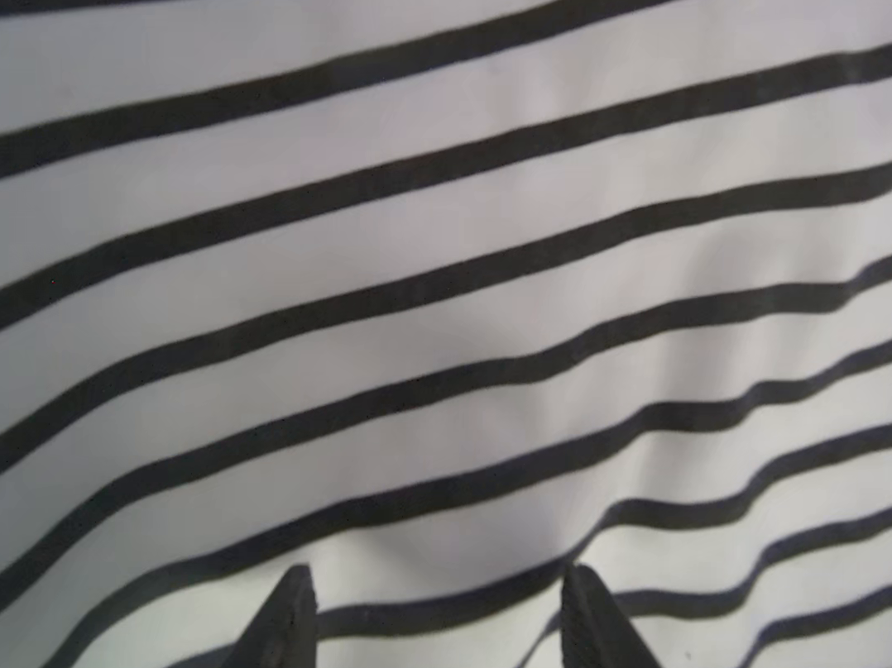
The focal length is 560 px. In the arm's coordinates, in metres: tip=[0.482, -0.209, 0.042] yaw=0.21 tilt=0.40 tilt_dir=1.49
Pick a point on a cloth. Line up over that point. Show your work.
Cloth: at (438, 181)
Going straight down, the gripper lands at: (431, 555)
Offset right in the image ≈ 0.001 m
Offset up in the image ≈ 0.066 m
Image right, in the arm's axes = (cos(yaw), sin(yaw)) = (cos(0.21), sin(0.21)) = (0.978, 0.208)
Image up, in the arm's axes = (-sin(yaw), cos(yaw)) = (-0.208, 0.978)
Move = offset right * image right + offset up * image up = 0.001 * (0.978, 0.208) + 0.066 * (-0.208, 0.978) = (-0.013, 0.065) m
New position = tip + move = (0.482, -0.209) + (-0.013, 0.065) = (0.469, -0.144) m
Distance to move = sqrt((-0.013)^2 + 0.065^2) = 0.066 m
Lined up before moving (within 0.02 m)? 0.066 >= 0.02, so no
